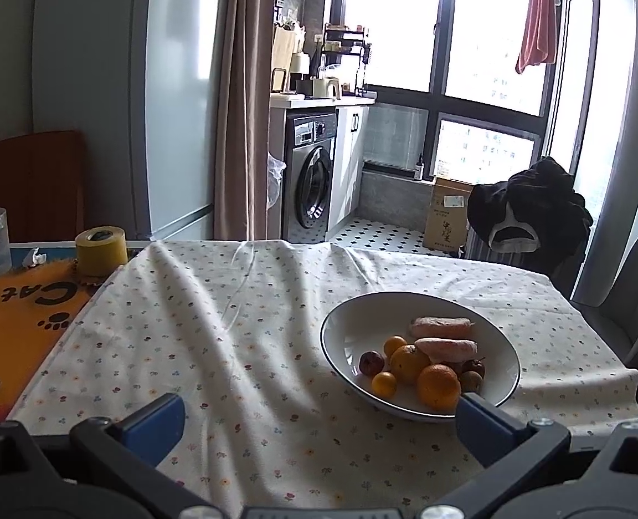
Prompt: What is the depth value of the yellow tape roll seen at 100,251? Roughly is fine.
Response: Its depth is about 53 cm.

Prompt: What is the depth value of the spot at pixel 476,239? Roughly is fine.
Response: Its depth is about 139 cm.

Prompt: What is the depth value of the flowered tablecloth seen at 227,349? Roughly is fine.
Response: Its depth is about 41 cm.

